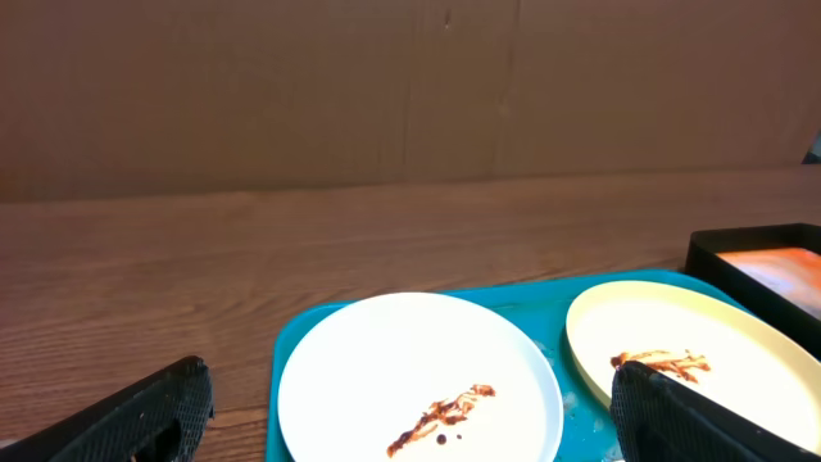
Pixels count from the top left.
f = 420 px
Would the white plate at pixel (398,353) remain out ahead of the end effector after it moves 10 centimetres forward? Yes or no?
Yes
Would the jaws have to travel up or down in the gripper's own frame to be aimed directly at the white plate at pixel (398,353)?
Down
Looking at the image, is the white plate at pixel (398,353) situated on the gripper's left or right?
left
